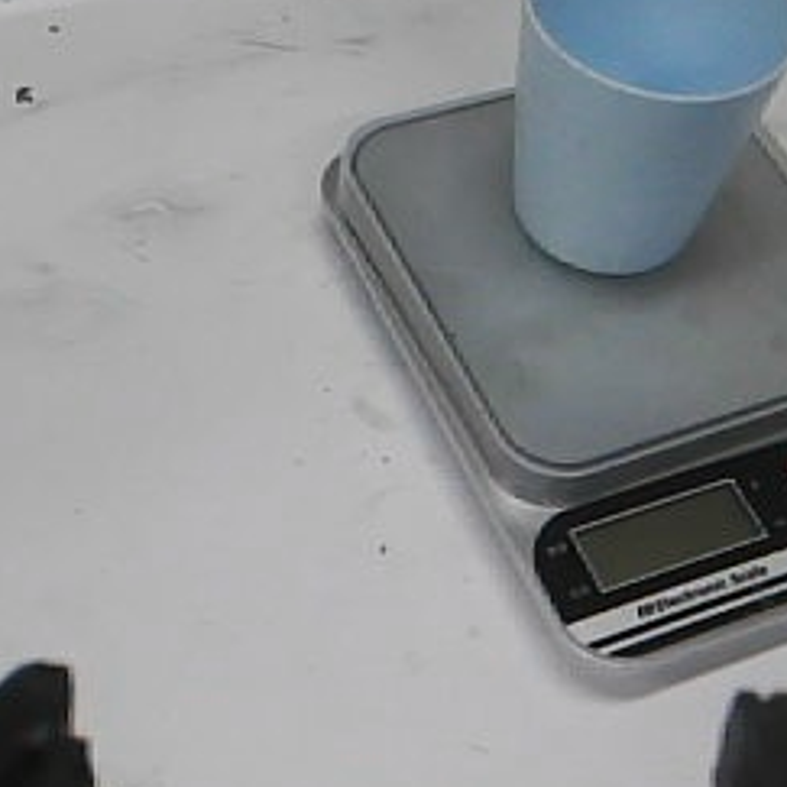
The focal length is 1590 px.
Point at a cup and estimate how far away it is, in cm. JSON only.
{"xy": [655, 50], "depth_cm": 46.0}
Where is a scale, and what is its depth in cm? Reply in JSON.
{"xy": [714, 464], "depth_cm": 46.2}
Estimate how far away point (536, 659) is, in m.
0.442
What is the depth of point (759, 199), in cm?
50.8
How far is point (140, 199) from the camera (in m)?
0.525
